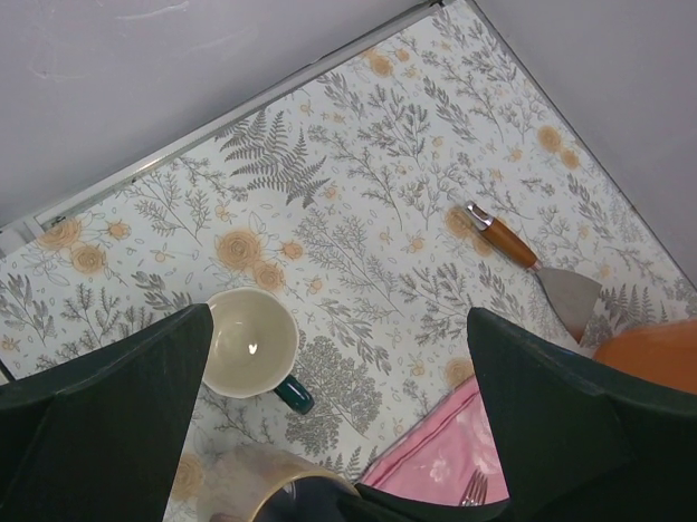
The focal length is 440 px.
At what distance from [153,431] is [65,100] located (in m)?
0.348

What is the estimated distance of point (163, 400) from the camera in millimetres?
111

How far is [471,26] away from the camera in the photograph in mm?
619

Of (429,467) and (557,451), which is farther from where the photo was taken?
(429,467)

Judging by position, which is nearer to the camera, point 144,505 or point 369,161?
point 144,505

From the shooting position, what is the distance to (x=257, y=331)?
0.370 m

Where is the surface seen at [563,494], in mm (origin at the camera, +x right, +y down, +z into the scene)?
(42, 46, 85)

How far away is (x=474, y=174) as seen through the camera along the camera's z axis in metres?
0.560

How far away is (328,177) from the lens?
50.2 cm

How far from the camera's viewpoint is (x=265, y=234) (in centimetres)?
46.5

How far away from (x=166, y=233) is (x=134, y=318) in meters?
0.089

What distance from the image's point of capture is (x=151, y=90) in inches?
15.91

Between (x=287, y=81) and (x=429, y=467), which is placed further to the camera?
(x=287, y=81)

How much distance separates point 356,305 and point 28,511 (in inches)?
16.26

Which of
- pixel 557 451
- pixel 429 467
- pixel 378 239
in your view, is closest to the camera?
pixel 557 451

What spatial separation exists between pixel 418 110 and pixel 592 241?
11.51 inches

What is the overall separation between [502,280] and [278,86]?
0.354 meters

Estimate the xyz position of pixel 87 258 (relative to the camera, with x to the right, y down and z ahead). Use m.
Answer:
(-0.249, -0.003, 0.412)

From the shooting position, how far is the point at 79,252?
0.411 metres

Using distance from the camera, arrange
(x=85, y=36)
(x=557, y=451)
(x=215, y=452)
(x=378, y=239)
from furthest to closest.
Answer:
(x=378, y=239) → (x=215, y=452) → (x=85, y=36) → (x=557, y=451)

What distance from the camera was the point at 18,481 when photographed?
6.3 centimetres

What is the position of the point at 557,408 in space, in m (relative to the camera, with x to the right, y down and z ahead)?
(0.042, 0.030, 0.088)

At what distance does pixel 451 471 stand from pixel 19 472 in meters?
0.463
